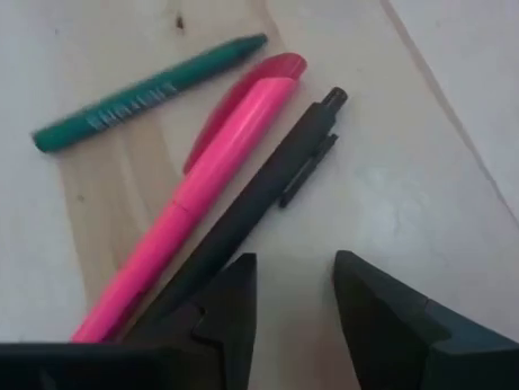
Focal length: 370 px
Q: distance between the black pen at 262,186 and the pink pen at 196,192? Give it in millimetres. 20 millimetres.
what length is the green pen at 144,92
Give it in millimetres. 87 millimetres.
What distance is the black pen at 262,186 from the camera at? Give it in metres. 0.113 metres.
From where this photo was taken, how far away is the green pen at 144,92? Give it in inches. 5.0 inches.
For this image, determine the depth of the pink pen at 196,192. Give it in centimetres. 11.2 centimetres.
